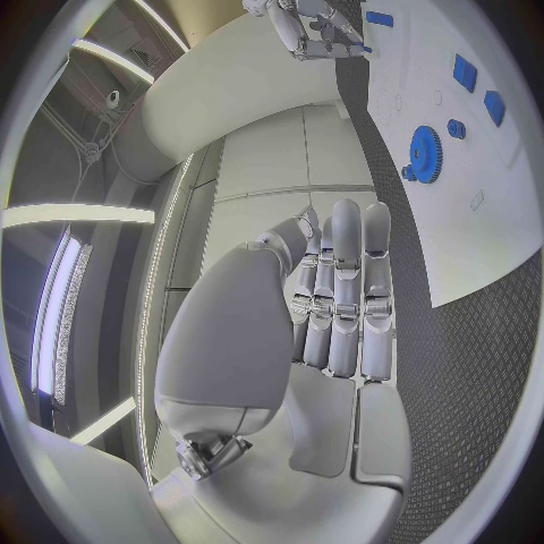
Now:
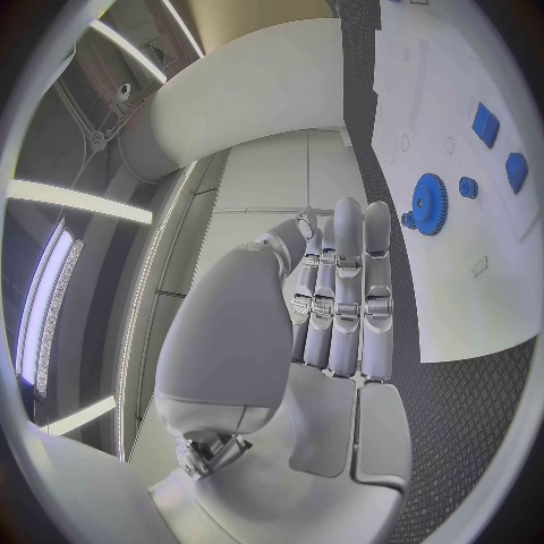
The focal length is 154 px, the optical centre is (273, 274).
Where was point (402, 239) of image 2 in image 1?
[404, 194]
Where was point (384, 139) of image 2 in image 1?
[379, 103]
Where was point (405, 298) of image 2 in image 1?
[412, 250]
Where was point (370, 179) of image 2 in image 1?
[368, 144]
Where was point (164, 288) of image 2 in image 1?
[173, 284]
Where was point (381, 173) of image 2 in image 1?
[379, 136]
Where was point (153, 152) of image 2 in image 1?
[149, 153]
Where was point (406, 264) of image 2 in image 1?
[410, 217]
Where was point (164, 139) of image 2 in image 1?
[159, 139]
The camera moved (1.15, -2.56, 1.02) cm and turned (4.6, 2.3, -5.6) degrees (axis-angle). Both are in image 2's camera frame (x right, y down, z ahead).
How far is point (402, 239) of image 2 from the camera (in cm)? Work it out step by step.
Same point in image 1: (404, 194)
Lens distortion: too large to triangulate
Depth by eye ≈ 20.5 cm
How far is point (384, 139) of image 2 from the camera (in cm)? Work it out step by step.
Same point in image 1: (379, 103)
Lens distortion: too large to triangulate
Depth by eye ≈ 21.0 cm
